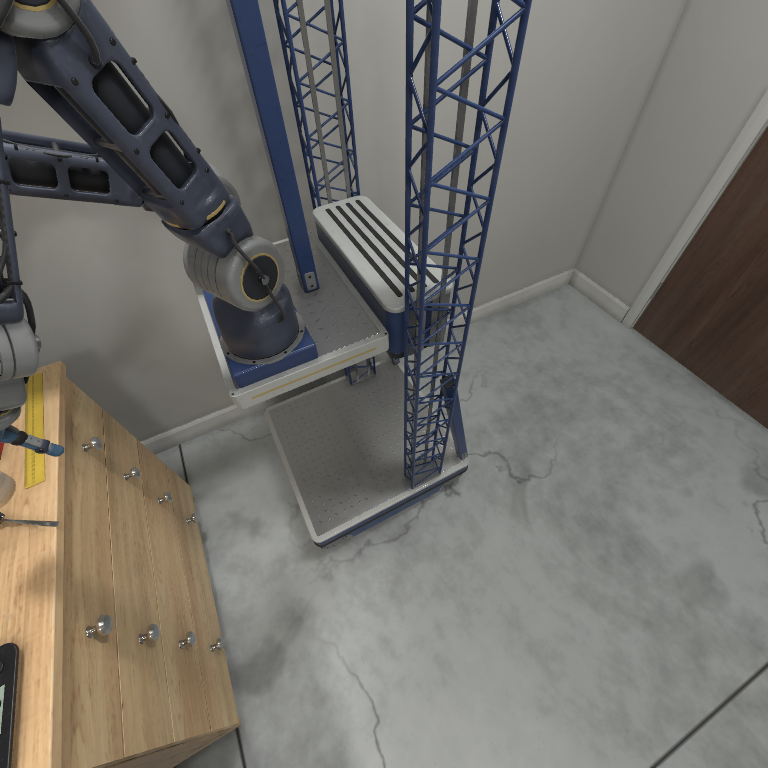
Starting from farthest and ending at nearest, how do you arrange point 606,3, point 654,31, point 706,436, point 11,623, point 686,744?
point 706,436 > point 654,31 > point 606,3 > point 686,744 > point 11,623

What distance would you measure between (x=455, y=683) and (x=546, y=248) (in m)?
1.872

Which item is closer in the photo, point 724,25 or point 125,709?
point 125,709

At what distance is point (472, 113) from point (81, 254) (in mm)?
1240

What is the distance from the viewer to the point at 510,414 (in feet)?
5.588

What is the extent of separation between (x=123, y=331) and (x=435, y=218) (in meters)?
1.163

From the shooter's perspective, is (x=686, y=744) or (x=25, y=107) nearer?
(x=25, y=107)

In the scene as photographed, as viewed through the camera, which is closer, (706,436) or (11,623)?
(11,623)

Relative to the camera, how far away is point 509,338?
1985 millimetres

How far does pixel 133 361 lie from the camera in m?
1.301

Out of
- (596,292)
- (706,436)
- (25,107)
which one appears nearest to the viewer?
(25,107)

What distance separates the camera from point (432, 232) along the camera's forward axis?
4.951 ft

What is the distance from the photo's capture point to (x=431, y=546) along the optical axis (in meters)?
1.376

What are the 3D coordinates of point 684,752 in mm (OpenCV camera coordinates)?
(817, 1002, 1031)

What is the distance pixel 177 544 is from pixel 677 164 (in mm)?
2289

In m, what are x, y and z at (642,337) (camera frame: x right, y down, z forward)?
(1.332, -0.240, 1.954)

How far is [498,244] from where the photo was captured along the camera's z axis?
1737 millimetres

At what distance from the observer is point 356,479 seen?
1.352 m

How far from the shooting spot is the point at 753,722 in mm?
1062

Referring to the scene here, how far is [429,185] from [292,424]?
1.170 m

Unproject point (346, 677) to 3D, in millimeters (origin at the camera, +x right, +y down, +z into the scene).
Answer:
(-114, 895, 1157)

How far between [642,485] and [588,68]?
60.30 inches

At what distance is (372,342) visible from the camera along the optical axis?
2.507ft
